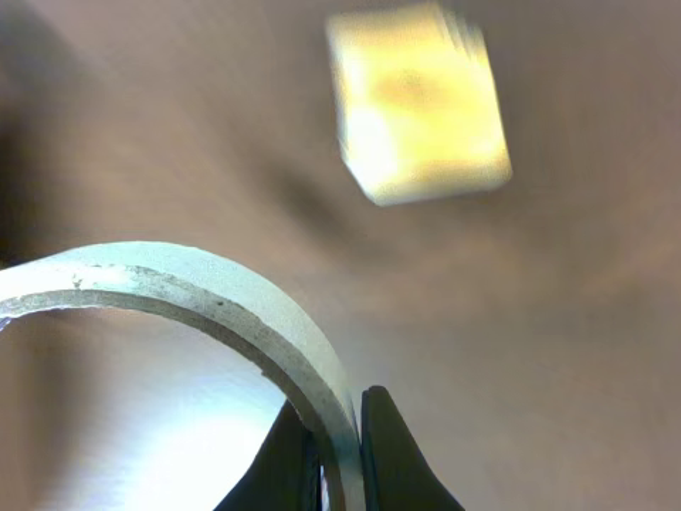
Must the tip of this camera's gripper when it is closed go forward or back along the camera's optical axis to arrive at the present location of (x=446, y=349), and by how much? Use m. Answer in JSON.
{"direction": "forward", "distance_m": 0.156}

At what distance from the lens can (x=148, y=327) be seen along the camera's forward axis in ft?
0.837

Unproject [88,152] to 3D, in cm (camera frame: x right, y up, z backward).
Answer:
(-14.3, 5.8, -26.1)

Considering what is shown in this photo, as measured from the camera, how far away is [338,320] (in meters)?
0.253

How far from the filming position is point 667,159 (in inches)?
10.00

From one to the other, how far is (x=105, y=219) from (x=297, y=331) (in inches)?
8.63

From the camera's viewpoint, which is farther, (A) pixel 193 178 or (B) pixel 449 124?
(A) pixel 193 178

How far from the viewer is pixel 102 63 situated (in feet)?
0.867

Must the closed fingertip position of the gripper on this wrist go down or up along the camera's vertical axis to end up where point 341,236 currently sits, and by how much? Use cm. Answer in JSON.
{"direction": "up", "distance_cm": 4.5}

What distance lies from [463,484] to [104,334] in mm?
212

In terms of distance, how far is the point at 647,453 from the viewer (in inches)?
9.67

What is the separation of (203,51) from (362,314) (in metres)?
0.175

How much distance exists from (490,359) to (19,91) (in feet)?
1.006

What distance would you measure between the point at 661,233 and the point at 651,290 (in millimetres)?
32

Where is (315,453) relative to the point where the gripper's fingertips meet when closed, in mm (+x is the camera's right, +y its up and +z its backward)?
(-5, 5, 25)

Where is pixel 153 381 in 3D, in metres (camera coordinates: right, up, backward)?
(-0.102, -0.069, -0.253)

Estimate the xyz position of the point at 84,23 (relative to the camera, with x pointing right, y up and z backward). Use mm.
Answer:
(-148, 134, -266)

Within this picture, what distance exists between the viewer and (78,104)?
0.263 meters

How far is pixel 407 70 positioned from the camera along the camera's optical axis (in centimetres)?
24.2

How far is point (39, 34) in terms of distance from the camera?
0.266 m

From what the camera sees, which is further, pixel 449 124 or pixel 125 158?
pixel 125 158

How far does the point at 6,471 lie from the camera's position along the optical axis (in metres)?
0.249

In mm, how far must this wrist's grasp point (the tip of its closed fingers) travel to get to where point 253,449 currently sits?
177

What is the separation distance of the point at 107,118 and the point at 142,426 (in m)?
0.173
